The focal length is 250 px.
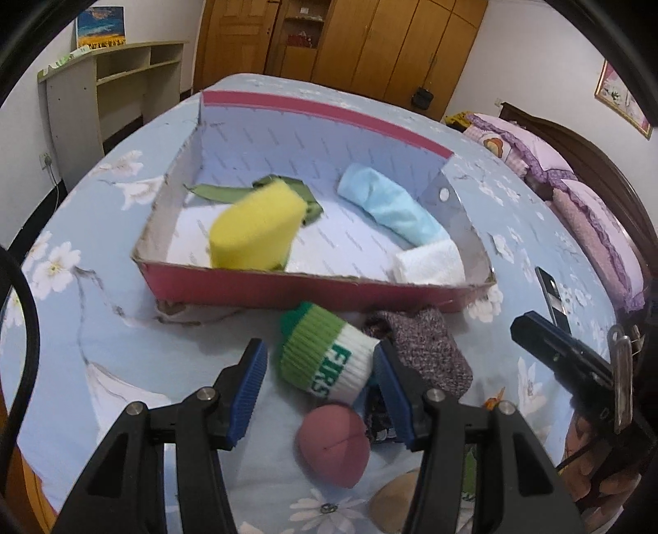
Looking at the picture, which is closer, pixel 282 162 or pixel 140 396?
pixel 140 396

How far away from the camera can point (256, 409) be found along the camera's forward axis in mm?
135

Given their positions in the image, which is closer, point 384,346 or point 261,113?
point 384,346

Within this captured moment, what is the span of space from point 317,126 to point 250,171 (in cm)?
8.8

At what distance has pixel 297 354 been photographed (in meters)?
0.129

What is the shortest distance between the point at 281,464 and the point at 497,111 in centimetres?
282.6

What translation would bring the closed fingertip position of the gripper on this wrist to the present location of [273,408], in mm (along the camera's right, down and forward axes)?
(-27, 43, 8)

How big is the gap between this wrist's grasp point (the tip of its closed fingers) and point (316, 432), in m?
0.047

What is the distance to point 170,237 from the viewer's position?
0.577ft

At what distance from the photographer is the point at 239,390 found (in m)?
0.080

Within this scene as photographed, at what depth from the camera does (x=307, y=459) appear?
110 mm

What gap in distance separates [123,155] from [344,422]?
1.357 ft

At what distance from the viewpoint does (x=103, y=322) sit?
0.125 metres

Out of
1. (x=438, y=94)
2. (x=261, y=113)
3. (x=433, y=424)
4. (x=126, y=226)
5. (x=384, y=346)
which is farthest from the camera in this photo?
(x=438, y=94)

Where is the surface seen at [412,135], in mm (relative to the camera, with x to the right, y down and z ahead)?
(100, -153, 221)

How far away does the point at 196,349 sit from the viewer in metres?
0.143

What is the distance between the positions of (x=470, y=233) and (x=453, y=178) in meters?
0.343

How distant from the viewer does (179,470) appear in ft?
0.138

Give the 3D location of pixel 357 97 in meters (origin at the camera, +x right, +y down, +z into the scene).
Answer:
(0.192, -0.897, 0.979)

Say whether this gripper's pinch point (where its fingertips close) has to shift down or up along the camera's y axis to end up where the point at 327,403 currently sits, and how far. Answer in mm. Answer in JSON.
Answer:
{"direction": "down", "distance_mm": 42}

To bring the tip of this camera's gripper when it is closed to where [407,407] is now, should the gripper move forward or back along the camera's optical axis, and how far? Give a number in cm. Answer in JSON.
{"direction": "back", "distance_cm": 5.9}

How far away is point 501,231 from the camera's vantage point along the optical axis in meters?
0.368

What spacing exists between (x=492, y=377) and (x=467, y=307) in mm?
79

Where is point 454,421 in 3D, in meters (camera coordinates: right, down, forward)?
(0.042, 0.043, 0.060)

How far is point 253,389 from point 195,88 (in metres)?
3.666

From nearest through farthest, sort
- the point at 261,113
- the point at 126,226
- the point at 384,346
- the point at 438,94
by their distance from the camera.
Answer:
the point at 384,346
the point at 126,226
the point at 261,113
the point at 438,94
